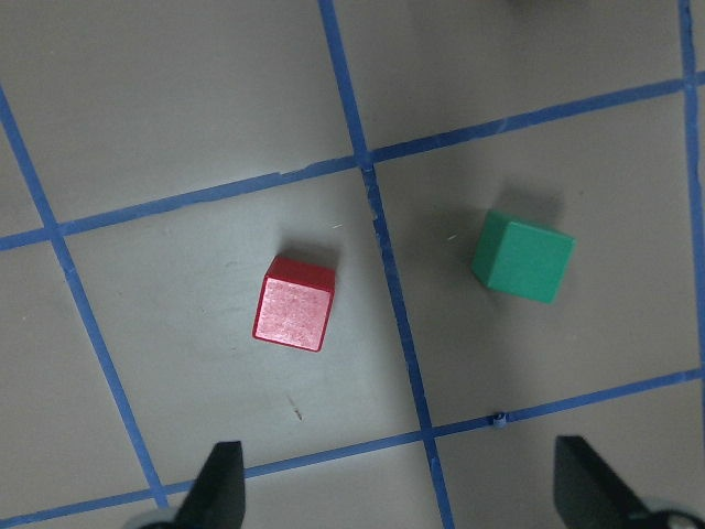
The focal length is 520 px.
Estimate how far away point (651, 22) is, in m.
0.35
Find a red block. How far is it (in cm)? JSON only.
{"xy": [297, 292], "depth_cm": 35.0}
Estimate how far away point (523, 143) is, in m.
0.37
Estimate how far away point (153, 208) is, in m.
0.38
